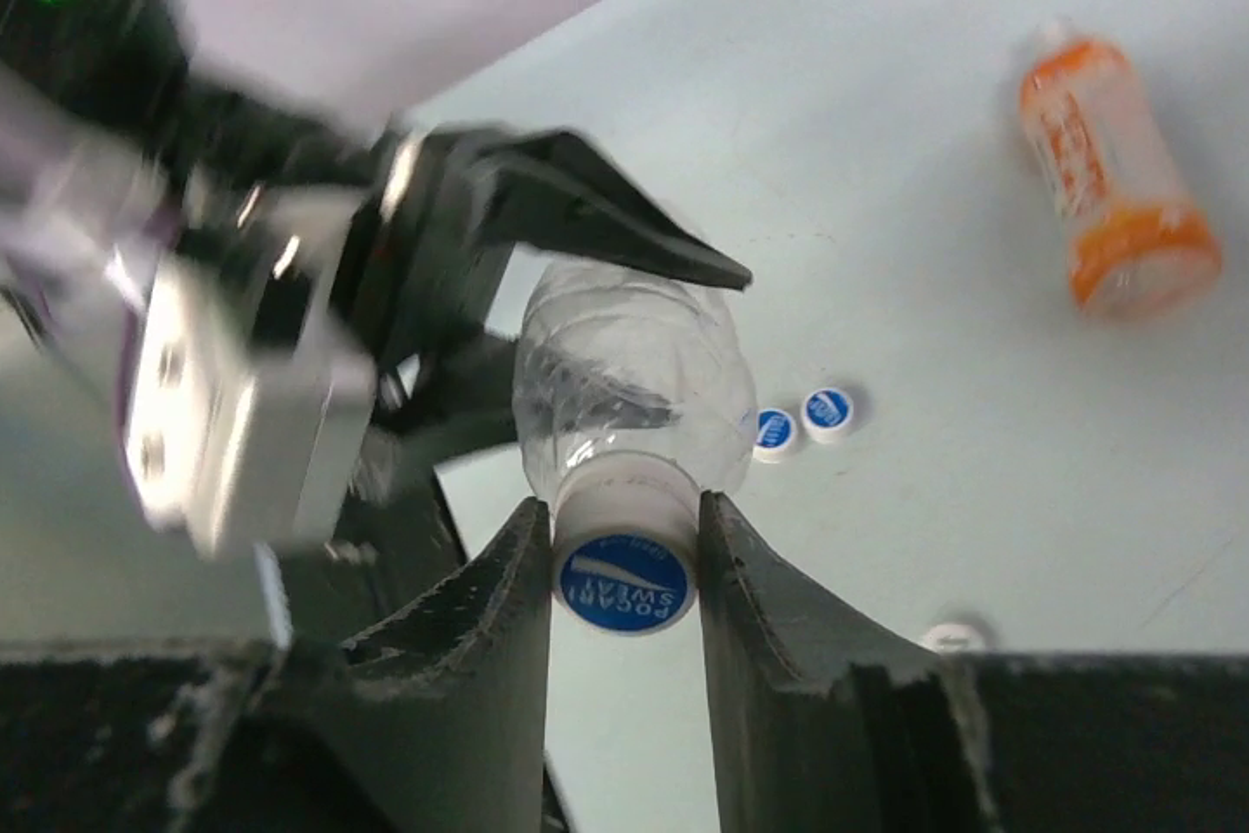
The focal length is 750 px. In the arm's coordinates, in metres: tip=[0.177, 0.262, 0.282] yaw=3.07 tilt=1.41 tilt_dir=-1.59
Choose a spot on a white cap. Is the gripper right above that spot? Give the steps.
White cap: at (627, 516)
Spot straight below the gripper: (627, 506)
Error right in the image ≈ 0.002 m
Error up in the image ≈ -0.006 m
Image right, in the arm's axes = (cos(yaw), sin(yaw)) = (cos(3.07), sin(3.07)) = (-0.997, 0.072)
Image up, in the arm's axes = (-sin(yaw), cos(yaw)) = (-0.072, -0.997)
Move = error right × image right + error up × image up = 0.002 × (-0.997, 0.072) + (-0.006) × (-0.072, -0.997) = (-0.002, 0.006) m
Goal = tip + move = (0.177, 0.262) + (-0.002, 0.006) = (0.175, 0.268) m
Distance to move = √((-0.002)² + 0.006²) = 0.006 m
Lined up (within 0.02 m)? 0.006 < 0.02, so yes
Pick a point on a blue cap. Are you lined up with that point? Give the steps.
Blue cap: at (627, 589)
Spot straight below the gripper: (627, 506)
Error right in the image ≈ 0.000 m
Error up in the image ≈ -0.017 m
Image right, in the arm's axes = (cos(yaw), sin(yaw)) = (cos(3.07), sin(3.07)) = (-0.997, 0.072)
Image up, in the arm's axes = (-sin(yaw), cos(yaw)) = (-0.072, -0.997)
Move = error right × image right + error up × image up = 0.000 × (-0.997, 0.072) + (-0.017) × (-0.072, -0.997) = (0.001, 0.017) m
Goal = tip + move = (0.177, 0.262) + (0.001, 0.017) = (0.178, 0.279) m
Distance to move = √(0.001² + 0.017²) = 0.017 m
Lined up (within 0.02 m)? 0.017 < 0.02, so yes
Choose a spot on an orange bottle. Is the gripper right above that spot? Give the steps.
Orange bottle: at (1142, 243)
Spot straight below the gripper: (627, 506)
Error right in the image ≈ 0.201 m
Error up in the image ≈ 0.202 m
Image right, in the arm's axes = (cos(yaw), sin(yaw)) = (cos(3.07), sin(3.07)) = (-0.997, 0.072)
Image up, in the arm's axes = (-sin(yaw), cos(yaw)) = (-0.072, -0.997)
Move = error right × image right + error up × image up = 0.201 × (-0.997, 0.072) + 0.202 × (-0.072, -0.997) = (-0.215, -0.187) m
Goal = tip + move = (0.177, 0.262) + (-0.215, -0.187) = (-0.038, 0.075) m
Distance to move = √((-0.215)² + (-0.187)²) = 0.285 m
Lined up (within 0.02 m)? 0.285 ≥ 0.02, so no
